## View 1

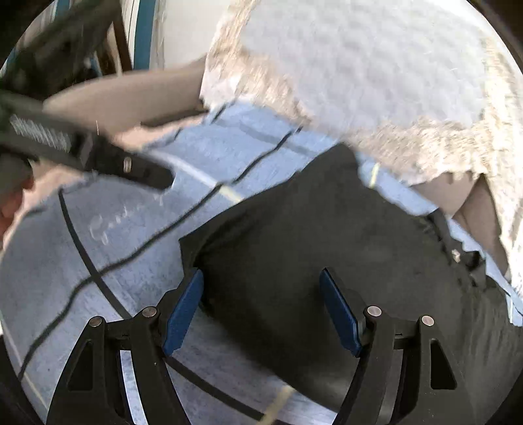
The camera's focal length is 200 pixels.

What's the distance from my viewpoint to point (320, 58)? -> Roughly 29 centimeters
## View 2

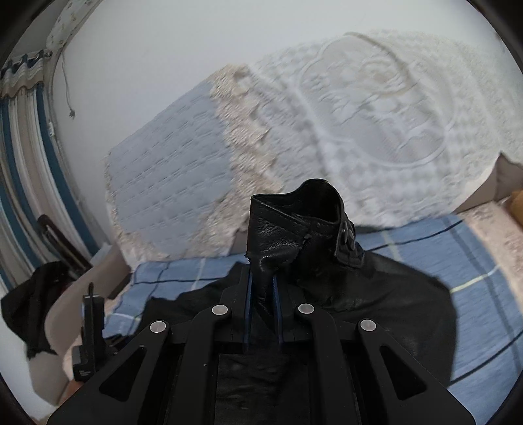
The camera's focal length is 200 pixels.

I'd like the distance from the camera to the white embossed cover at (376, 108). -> Roughly 34 centimeters
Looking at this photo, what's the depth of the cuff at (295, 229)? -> Roughly 10 centimeters
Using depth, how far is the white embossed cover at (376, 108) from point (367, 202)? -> Roughly 22 centimeters
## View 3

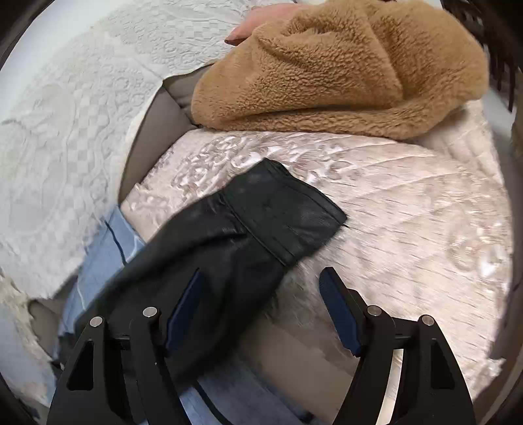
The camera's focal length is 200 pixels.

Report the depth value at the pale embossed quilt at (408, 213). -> Roughly 12 centimeters
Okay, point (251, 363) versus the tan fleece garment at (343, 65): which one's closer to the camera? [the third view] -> Point (251, 363)
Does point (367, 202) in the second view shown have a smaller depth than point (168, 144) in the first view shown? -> No
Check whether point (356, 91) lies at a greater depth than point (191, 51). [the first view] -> No
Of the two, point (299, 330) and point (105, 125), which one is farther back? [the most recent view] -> Point (105, 125)
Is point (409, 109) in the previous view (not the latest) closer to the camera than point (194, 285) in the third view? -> No
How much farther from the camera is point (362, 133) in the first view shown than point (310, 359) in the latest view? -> 22 centimeters
